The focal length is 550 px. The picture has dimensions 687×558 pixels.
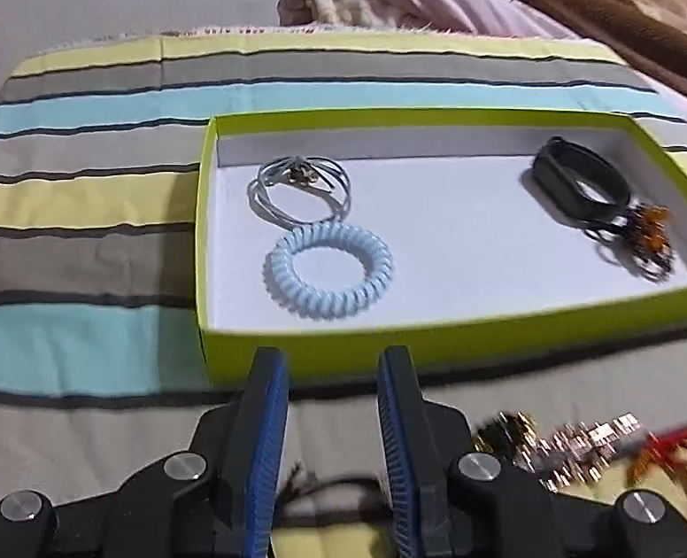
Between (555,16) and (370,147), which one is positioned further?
(555,16)

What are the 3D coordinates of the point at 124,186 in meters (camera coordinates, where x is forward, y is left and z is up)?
(0.288, 0.125, 0.051)

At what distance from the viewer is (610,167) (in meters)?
0.31

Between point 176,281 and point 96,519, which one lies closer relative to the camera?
point 96,519

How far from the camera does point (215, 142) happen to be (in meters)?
0.29

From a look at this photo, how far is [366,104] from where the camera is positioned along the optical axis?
1.211 ft

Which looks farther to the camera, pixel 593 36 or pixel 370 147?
pixel 593 36

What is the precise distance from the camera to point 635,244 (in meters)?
0.27

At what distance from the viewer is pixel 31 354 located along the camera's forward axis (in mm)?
207

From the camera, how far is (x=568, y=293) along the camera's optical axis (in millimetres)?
255

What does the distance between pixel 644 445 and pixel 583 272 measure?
10.2cm

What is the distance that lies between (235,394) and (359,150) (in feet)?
0.55

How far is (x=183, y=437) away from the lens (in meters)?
0.19

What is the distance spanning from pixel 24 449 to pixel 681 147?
46.2 cm

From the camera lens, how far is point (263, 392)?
0.10 m

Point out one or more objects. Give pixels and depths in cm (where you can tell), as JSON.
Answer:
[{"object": "striped bed cover", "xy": [8, 311], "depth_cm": 21.9}, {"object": "pale blue coil band", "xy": [328, 266]}]

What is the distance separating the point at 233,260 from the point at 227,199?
0.05 m

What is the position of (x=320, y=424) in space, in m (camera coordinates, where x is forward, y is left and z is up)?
(0.202, 0.008, -0.056)
